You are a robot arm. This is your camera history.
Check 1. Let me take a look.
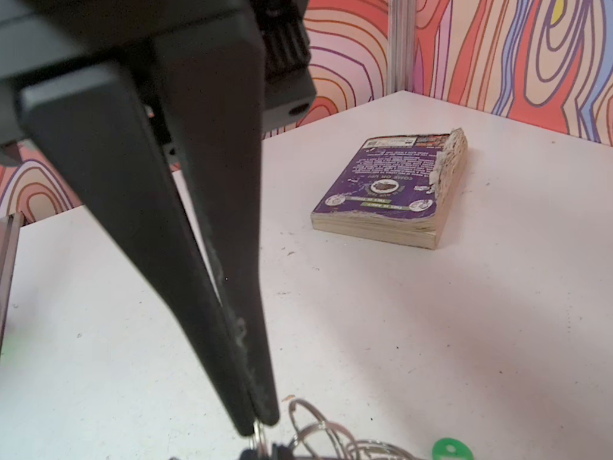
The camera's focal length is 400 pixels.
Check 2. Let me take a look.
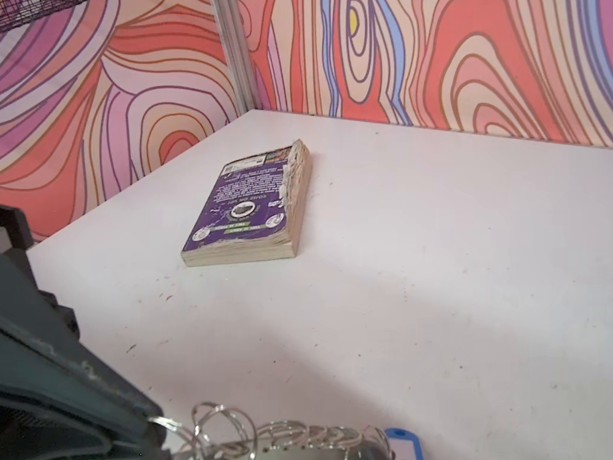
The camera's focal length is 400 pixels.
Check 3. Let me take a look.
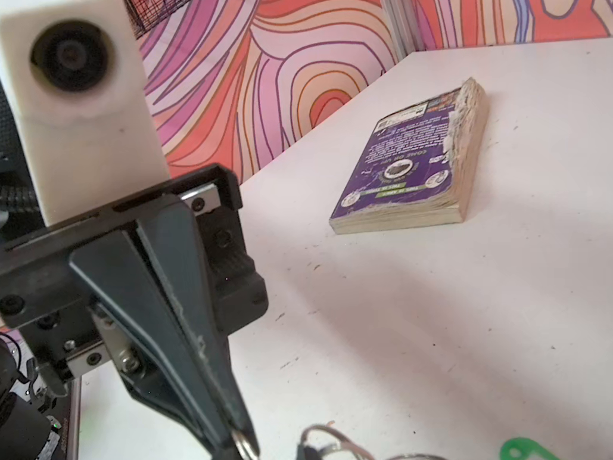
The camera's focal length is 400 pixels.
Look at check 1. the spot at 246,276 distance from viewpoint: 82 mm
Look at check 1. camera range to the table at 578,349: 302 mm
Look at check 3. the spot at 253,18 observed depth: 654 mm
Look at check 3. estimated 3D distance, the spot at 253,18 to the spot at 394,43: 280 mm
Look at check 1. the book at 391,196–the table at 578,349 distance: 204 mm
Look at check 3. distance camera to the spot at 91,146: 131 mm
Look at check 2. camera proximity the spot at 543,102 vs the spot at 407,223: the spot at 407,223
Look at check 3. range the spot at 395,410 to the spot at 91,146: 234 mm
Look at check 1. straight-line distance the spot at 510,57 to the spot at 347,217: 409 mm
